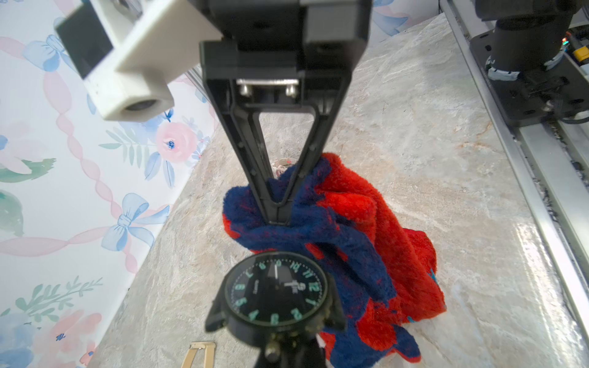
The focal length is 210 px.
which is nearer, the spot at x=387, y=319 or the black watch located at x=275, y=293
the black watch located at x=275, y=293
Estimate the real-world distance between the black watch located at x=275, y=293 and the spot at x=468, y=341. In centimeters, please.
About 21.1 cm apart.
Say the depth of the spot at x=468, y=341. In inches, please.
That's 6.8 in.
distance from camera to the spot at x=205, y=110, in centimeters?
Depth: 74.9 cm.
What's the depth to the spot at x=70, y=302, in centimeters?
I'd estimate 43.1 cm.
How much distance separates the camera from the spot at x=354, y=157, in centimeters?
The camera is 34.5 cm from the spot at x=354, y=157.
